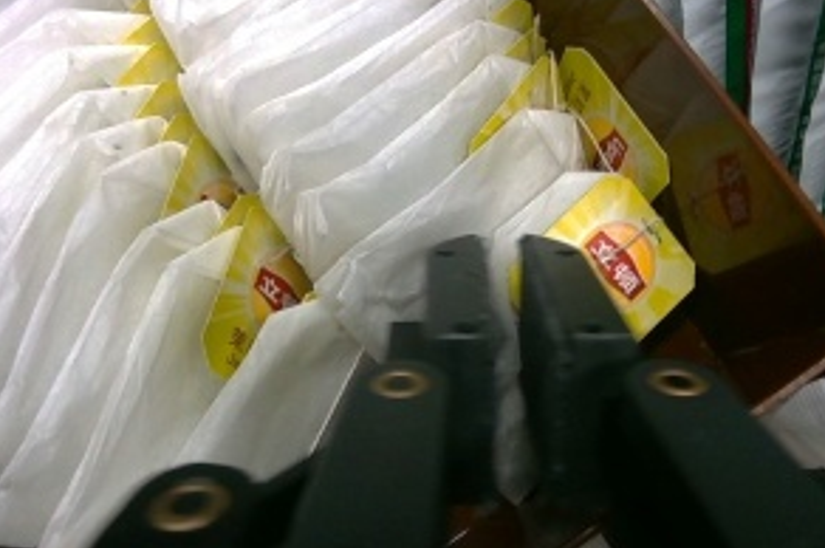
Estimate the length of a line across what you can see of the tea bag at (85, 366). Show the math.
Real span ~ 1.1 cm
Opposite edges: (45, 344), (112, 382)
Span in the image = sqrt((112 - 45)**2 + (382 - 344)**2) = 77 px
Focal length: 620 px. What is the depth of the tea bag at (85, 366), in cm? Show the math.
Depth = focal length * real span / span in the image = 620 * 1.1 / 77 = 8.9 cm
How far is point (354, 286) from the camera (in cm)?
9.9
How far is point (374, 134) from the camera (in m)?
0.10
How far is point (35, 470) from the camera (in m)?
0.09
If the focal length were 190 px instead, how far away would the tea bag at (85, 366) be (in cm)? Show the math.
Depth = focal length * real span / span in the image = 190 * 1.1 / 77 = 2.7 cm
